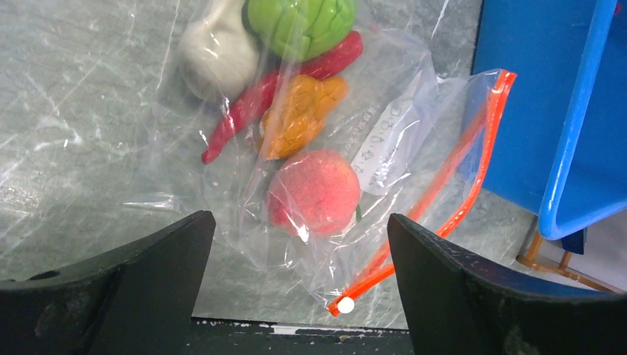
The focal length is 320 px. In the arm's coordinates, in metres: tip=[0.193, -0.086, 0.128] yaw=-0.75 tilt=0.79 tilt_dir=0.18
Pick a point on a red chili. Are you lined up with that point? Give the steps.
Red chili: pixel (253, 103)
Going straight down, the gripper lands at: (223, 163)
Error right in the picture: about 0.019 m
Error up in the picture: about 0.047 m
Picture right, in the arm's axes = (cos(yaw), sin(yaw)) = (cos(-0.75), sin(-0.75)) = (0.732, -0.682)
Picture up, in the arm's axes = (-sin(yaw), cos(yaw)) = (0.682, 0.732)
Move = error right * picture right + error up * picture up = 0.019 * (0.732, -0.682) + 0.047 * (0.682, 0.732) = (0.046, 0.021) m
Target = tip + move = (0.193, -0.086) + (0.046, 0.021) = (0.239, -0.065) m
Length of the move = sqrt(0.046^2 + 0.021^2) = 0.051 m
Lined up (within 0.02 m)? 0.051 >= 0.02, so no
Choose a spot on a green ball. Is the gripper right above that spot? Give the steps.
Green ball: pixel (301, 27)
Going straight down, the gripper lands at: (223, 163)
Error right in the picture: about 0.035 m
Error up in the picture: about 0.093 m
Picture right, in the arm's axes = (cos(yaw), sin(yaw)) = (cos(-0.75), sin(-0.75)) = (0.732, -0.682)
Picture up, in the arm's axes = (-sin(yaw), cos(yaw)) = (0.682, 0.732)
Move = error right * picture right + error up * picture up = 0.035 * (0.732, -0.682) + 0.093 * (0.682, 0.732) = (0.089, 0.044) m
Target = tip + move = (0.193, -0.086) + (0.089, 0.044) = (0.282, -0.042) m
Length of the move = sqrt(0.089^2 + 0.044^2) = 0.099 m
Lined up (within 0.02 m)? 0.099 >= 0.02, so no
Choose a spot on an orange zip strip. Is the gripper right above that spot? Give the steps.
Orange zip strip: pixel (373, 275)
Going straight down, the gripper lands at: (223, 163)
Error right in the picture: about 0.106 m
Error up in the picture: about -0.099 m
Picture right, in the arm's axes = (cos(yaw), sin(yaw)) = (cos(-0.75), sin(-0.75)) = (0.732, -0.682)
Picture up, in the arm's axes = (-sin(yaw), cos(yaw)) = (0.682, 0.732)
Move = error right * picture right + error up * picture up = 0.106 * (0.732, -0.682) + (-0.099) * (0.682, 0.732) = (0.010, -0.145) m
Target = tip + move = (0.193, -0.086) + (0.010, -0.145) = (0.203, -0.231) m
Length of the move = sqrt(0.010^2 + (-0.145)^2) = 0.145 m
Lined up (within 0.02 m)? 0.145 >= 0.02, so no
